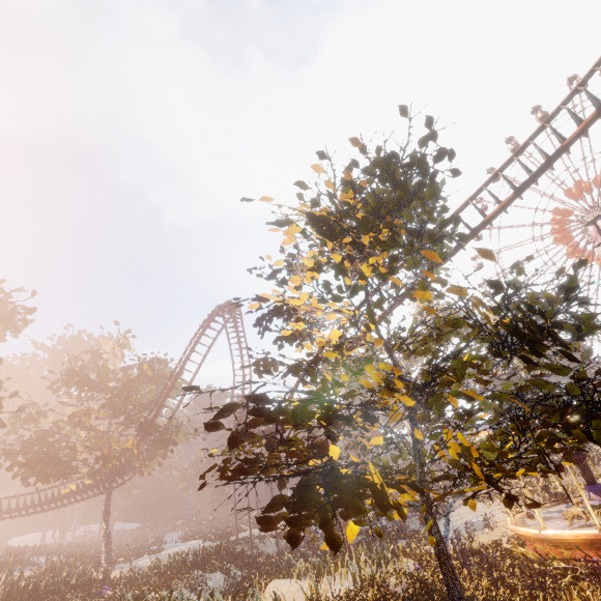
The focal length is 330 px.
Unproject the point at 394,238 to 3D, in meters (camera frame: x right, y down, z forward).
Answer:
(1.44, -0.95, 4.98)

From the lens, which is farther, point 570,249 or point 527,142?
point 570,249

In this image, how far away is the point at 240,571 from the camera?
2305cm

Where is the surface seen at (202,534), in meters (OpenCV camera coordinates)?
(-13.70, 32.95, 48.76)

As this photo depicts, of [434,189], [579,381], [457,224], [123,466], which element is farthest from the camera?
[123,466]

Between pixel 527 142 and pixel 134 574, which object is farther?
pixel 134 574

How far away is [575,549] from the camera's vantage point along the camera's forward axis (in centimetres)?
1197

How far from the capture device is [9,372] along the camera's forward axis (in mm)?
54955

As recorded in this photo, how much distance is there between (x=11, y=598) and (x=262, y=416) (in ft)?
85.8

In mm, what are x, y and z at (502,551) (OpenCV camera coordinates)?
(9801, 12118, 16151)

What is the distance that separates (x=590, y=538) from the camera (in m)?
11.3

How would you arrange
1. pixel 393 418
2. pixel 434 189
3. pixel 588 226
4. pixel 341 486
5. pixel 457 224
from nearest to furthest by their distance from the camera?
1. pixel 341 486
2. pixel 393 418
3. pixel 434 189
4. pixel 457 224
5. pixel 588 226

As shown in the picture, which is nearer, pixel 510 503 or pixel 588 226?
pixel 510 503

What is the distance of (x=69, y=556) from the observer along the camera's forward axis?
35494mm

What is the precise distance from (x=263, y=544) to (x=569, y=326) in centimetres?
3613

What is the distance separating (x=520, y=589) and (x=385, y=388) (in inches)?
627

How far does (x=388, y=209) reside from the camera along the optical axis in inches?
196

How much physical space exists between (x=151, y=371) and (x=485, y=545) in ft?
104

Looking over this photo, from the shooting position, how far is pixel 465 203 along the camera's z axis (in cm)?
1648

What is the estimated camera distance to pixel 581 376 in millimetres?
2776

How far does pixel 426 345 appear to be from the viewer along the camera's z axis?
6.04 m

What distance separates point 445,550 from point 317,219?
14.6 feet

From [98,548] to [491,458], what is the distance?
64771mm
